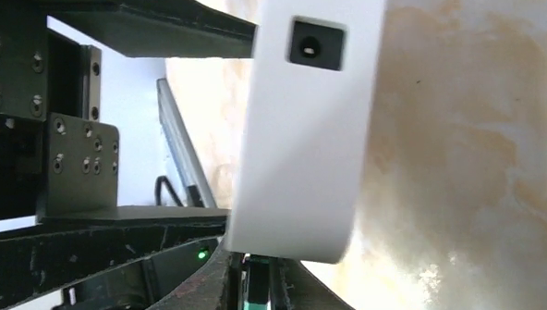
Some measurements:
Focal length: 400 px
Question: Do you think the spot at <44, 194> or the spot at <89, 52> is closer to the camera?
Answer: the spot at <44, 194>

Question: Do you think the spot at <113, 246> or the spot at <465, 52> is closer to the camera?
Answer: the spot at <465, 52>

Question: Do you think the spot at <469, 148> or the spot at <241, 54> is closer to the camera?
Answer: the spot at <469, 148>

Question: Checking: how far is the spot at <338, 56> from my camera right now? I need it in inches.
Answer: 3.2 inches

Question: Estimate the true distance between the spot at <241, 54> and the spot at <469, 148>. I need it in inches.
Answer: 4.2 inches

